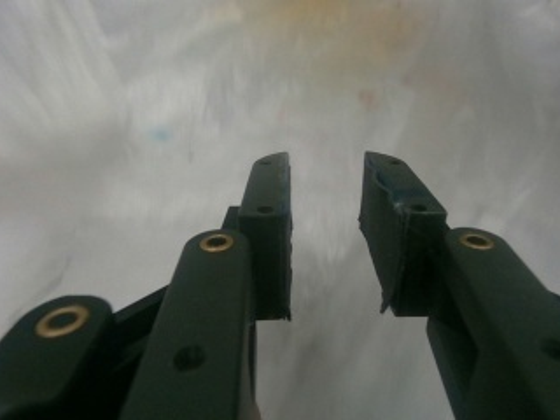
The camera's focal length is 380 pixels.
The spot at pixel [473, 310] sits 6 centimetres from the camera.
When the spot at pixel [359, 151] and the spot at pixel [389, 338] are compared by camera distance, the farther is the spot at pixel [359, 151].
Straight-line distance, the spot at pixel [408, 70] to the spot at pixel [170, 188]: 15 centimetres.
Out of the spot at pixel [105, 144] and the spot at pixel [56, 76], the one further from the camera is the spot at pixel [56, 76].
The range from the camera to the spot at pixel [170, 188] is 17 centimetres.
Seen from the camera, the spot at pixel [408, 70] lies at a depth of 21 centimetres.
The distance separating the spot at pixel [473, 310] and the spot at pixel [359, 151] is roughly 12 centimetres.
